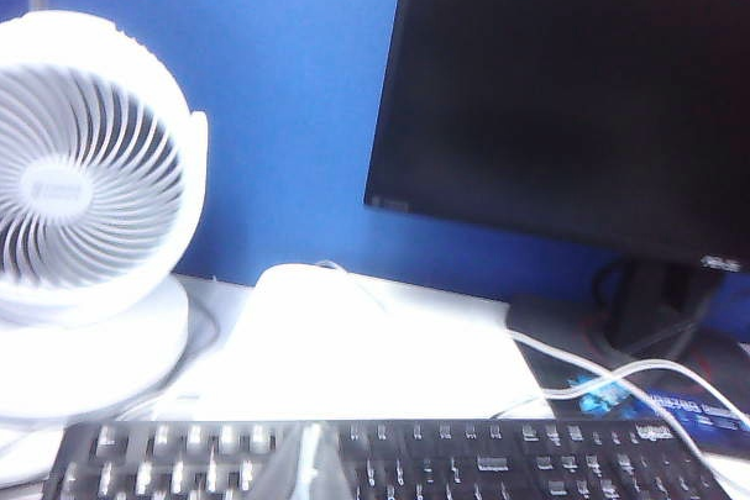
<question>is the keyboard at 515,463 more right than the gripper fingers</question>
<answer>Yes</answer>
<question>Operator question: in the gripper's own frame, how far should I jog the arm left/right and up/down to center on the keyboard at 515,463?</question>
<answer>Right by 10.8 cm, down by 25.2 cm</answer>
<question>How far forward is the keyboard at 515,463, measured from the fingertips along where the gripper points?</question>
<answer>18.1 cm</answer>
